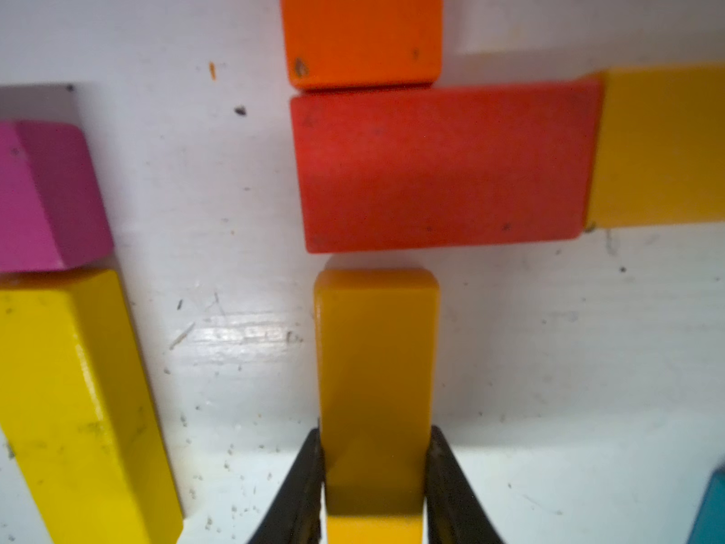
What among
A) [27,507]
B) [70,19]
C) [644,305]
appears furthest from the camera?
[27,507]

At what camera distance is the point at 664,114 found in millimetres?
60

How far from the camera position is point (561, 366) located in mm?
92

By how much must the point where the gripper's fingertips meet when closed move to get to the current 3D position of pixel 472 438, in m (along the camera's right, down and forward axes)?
(0.034, 0.001, 0.005)

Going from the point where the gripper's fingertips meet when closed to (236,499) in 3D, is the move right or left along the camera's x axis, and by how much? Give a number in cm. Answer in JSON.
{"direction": "left", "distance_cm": 4.7}

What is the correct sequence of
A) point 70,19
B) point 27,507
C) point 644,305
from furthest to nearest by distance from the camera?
point 27,507, point 644,305, point 70,19

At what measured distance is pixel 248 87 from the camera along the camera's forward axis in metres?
0.069

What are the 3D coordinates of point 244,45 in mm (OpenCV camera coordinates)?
(-26, -46, 66)

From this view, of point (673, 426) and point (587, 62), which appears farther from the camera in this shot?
point (673, 426)

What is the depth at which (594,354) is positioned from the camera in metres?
0.090

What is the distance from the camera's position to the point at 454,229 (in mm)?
66

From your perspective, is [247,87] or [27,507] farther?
[27,507]

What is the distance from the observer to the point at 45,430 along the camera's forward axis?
0.270 ft

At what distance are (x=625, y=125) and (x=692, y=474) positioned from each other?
0.118 meters

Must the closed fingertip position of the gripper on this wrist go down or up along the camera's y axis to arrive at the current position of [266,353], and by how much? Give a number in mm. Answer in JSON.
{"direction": "up", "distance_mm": 28}

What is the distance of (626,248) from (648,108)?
0.035m

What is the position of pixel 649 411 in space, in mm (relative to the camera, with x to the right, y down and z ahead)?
(91, 41, 96)

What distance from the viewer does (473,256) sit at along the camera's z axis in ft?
0.269

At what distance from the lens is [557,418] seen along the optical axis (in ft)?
0.319

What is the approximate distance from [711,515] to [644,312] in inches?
3.08

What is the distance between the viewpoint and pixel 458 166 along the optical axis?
6.3 centimetres

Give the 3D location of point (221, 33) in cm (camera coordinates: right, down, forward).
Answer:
(-3.0, -4.8, 6.6)

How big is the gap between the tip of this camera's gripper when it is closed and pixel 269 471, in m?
0.038

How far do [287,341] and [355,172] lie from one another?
5.1cm

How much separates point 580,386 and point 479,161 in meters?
0.076

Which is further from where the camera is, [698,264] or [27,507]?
[27,507]
